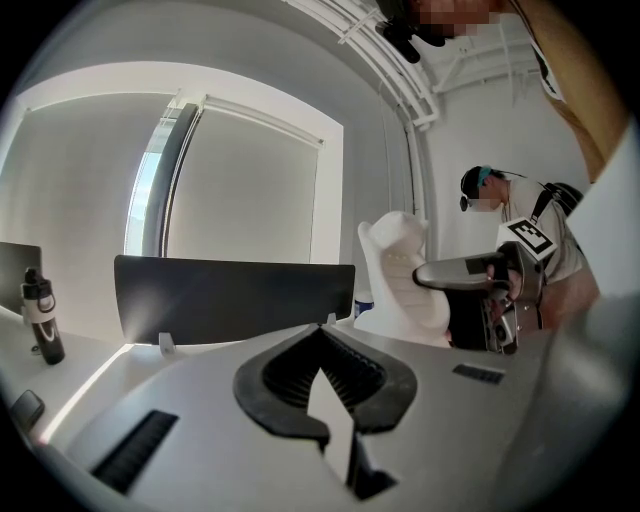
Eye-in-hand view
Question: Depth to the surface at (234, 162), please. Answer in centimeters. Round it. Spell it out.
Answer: Fifty-five centimetres

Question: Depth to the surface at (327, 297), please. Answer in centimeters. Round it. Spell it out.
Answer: Fifty-six centimetres

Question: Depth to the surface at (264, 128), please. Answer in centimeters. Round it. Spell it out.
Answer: Sixty-one centimetres

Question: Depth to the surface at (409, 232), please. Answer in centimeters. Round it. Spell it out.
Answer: Fifteen centimetres

